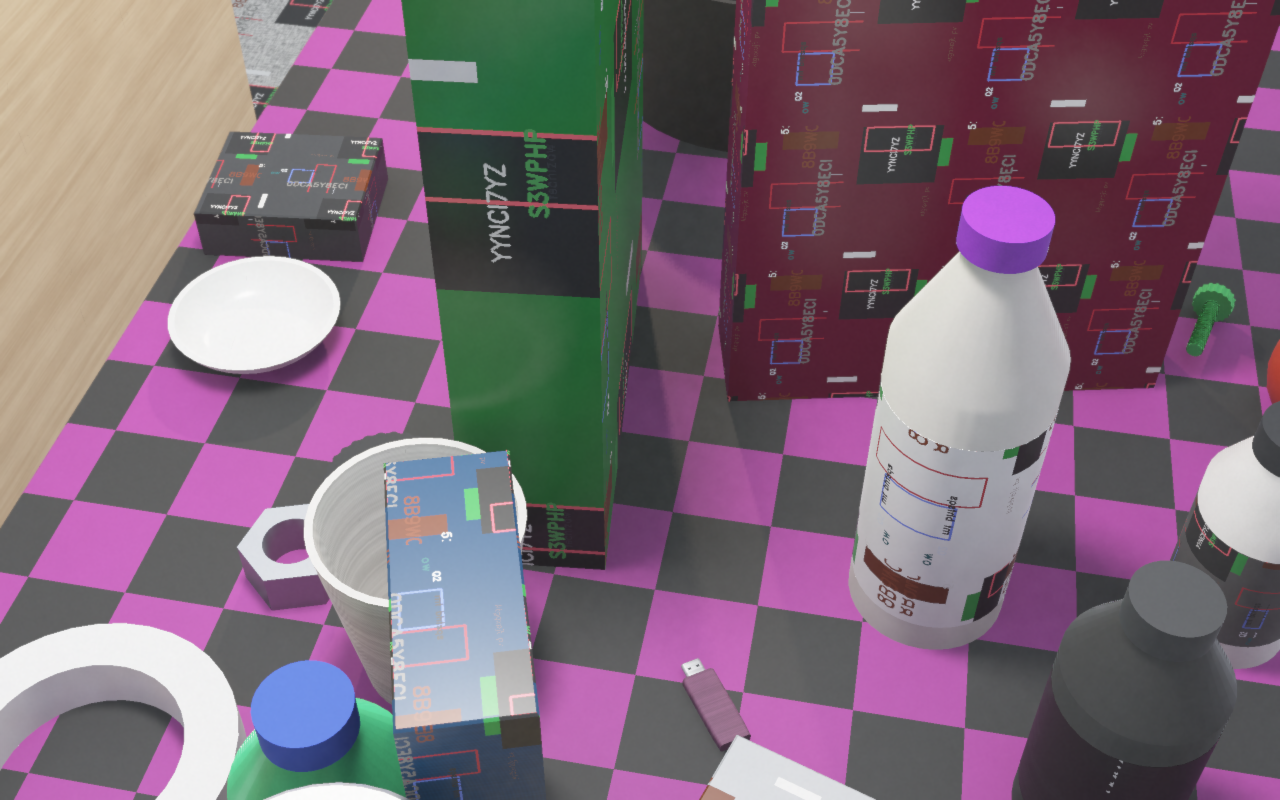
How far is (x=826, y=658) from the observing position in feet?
2.01

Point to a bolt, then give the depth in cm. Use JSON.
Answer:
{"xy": [1209, 312], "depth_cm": 74.0}

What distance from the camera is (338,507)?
57.1 cm

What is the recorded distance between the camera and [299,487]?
676 millimetres

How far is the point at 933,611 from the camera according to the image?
23.55 inches

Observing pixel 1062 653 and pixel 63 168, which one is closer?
pixel 1062 653

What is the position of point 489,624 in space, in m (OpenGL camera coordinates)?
(-0.041, -0.061, -0.411)

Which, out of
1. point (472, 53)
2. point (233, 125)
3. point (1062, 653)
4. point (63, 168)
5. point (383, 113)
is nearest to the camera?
point (472, 53)

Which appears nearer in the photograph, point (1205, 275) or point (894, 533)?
point (894, 533)

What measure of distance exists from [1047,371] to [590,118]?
0.18 metres

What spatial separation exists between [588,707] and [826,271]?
213 mm

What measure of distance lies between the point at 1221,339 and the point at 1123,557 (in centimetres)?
15.8

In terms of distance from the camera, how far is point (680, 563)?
647 millimetres

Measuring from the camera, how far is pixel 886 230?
0.65 meters

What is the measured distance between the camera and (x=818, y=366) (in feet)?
2.30

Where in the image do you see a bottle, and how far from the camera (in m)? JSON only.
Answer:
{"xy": [1134, 694], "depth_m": 0.481}

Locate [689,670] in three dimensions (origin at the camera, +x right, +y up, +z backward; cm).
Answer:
(2.0, -10.8, -60.4)

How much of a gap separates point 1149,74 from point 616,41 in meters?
0.21

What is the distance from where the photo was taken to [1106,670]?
487 mm
